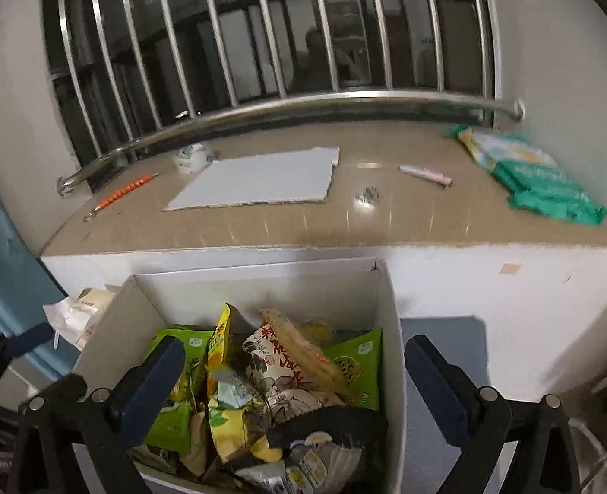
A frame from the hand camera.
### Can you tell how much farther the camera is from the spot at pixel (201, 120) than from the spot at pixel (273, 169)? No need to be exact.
17 centimetres

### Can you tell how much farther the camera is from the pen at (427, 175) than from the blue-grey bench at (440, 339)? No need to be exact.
7 centimetres

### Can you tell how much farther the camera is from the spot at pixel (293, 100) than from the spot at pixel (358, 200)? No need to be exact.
23 centimetres

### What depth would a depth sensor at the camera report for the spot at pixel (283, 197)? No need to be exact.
34 centimetres

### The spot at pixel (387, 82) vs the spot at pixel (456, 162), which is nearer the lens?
The spot at pixel (456, 162)

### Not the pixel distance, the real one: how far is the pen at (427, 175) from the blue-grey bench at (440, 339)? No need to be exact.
22 centimetres

